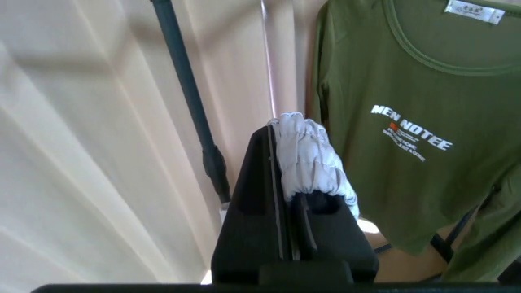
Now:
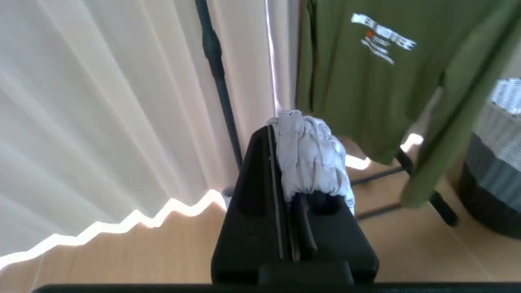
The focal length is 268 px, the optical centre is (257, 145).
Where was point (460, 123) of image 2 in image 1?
[517, 234]
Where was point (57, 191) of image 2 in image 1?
out of view
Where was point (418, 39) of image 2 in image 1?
[455, 141]
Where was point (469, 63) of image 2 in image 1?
out of view
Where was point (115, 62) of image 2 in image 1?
[97, 166]
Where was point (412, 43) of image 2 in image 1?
[447, 144]
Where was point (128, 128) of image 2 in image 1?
[114, 223]
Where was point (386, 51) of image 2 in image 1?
[414, 147]
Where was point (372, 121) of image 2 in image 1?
[397, 211]
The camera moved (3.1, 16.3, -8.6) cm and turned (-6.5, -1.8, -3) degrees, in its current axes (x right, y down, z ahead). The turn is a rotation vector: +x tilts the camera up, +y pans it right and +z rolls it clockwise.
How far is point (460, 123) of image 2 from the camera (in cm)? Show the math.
Same point in image 1: (517, 234)
Lens distortion: too large to triangulate
Depth ≈ 51.3 cm
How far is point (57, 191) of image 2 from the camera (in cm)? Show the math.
Same point in image 1: out of view, so can't triangulate
Depth ≈ 91.4 cm
